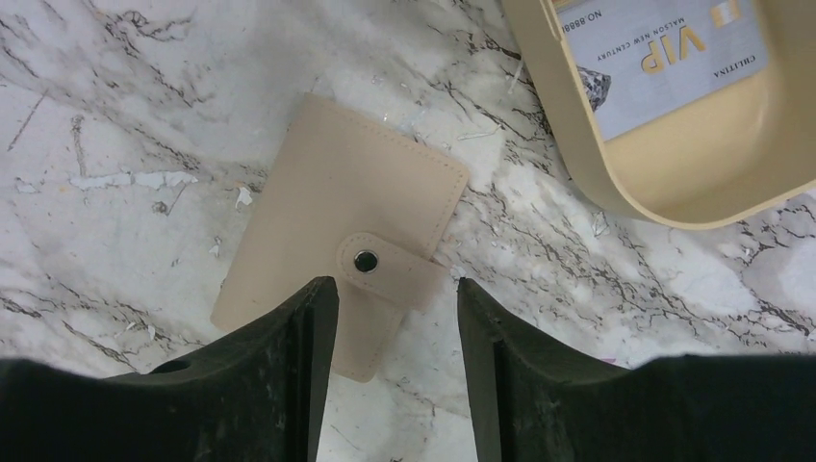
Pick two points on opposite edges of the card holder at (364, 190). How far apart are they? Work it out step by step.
Actual span ≈ 8.3 cm
Edge pixels: (256, 206), (437, 283)
Span in pixels = √((437 − 256)² + (283 − 206)²) = 197 px
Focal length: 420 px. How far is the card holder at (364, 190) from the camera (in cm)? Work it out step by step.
Depth = focal length × actual span ÷ span in pixels = 420 × 8.3 ÷ 197 = 17.7 cm
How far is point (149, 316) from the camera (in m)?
0.190
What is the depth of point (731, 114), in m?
0.184
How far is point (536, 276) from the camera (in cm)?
19.2
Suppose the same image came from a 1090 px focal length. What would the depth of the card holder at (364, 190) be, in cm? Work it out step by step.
Depth = focal length × actual span ÷ span in pixels = 1090 × 8.3 ÷ 197 = 45.9 cm
